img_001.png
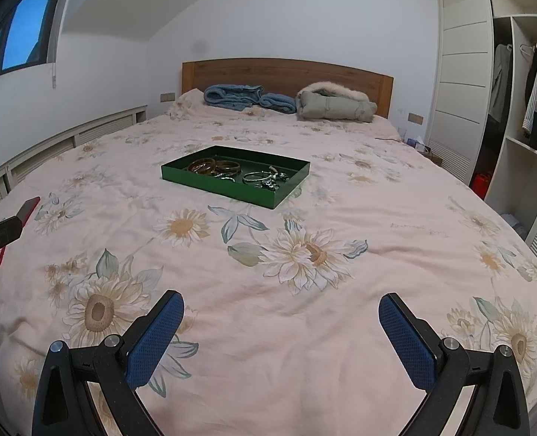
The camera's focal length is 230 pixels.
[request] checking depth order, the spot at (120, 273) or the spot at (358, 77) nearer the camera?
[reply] The spot at (120, 273).
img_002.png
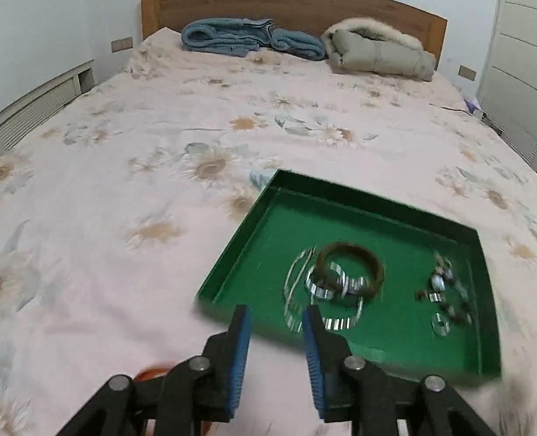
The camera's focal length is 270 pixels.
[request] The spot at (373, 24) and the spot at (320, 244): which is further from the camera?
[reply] The spot at (373, 24).
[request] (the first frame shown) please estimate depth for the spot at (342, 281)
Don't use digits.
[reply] Ten inches.
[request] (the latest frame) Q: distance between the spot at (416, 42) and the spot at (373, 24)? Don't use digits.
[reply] Ten inches.
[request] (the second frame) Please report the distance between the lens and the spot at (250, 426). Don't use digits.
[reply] Six inches.
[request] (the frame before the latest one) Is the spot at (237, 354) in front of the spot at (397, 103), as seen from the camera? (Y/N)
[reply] Y.
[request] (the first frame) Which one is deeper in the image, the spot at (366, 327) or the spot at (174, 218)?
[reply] The spot at (174, 218).
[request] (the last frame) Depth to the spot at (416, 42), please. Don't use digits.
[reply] Forty inches.
